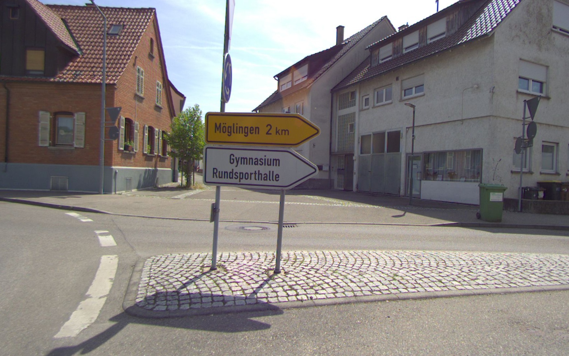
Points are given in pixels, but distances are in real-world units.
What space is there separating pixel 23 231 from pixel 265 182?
16.6 feet

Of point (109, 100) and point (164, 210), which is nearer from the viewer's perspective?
point (164, 210)

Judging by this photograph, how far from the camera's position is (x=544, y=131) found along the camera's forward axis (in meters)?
14.5

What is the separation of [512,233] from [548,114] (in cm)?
950

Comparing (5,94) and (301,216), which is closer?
(301,216)

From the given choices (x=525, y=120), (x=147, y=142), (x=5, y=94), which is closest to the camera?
(x=525, y=120)

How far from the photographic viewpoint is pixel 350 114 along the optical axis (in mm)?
21043

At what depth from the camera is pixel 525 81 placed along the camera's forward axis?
1480 centimetres

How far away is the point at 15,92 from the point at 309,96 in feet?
49.5

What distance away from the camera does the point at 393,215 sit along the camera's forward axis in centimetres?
1058

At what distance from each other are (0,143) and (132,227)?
40.6 feet

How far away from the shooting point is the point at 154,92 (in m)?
20.0

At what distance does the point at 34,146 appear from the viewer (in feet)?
49.5

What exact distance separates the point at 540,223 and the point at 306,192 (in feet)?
30.8

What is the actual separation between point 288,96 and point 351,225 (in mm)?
17118

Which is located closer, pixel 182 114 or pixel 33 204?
pixel 33 204

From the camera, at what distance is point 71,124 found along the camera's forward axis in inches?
592

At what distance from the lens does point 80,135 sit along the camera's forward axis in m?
15.0

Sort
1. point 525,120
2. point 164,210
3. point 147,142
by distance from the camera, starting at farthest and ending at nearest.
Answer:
point 147,142, point 525,120, point 164,210

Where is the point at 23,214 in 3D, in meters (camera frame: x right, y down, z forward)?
(-6.16, 0.83, 8.02)

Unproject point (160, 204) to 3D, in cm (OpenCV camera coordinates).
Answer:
(-396, 81, 1088)

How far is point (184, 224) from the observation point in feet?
26.1

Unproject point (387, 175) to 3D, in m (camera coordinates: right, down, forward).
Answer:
(5.37, -0.12, 17.89)
